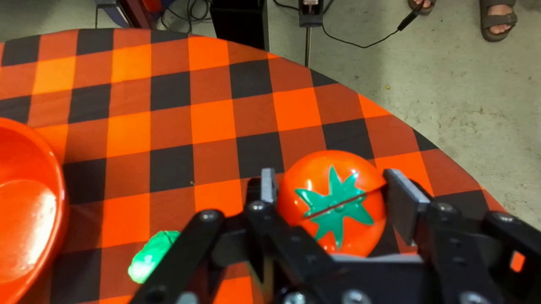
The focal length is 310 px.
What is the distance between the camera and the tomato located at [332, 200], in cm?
14.8 cm

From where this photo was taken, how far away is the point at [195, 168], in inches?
11.1 in

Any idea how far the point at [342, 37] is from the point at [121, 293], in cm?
116.6 cm

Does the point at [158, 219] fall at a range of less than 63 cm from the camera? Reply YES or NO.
YES

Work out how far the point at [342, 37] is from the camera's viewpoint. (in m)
1.193 m

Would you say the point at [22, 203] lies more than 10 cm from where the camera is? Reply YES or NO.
YES

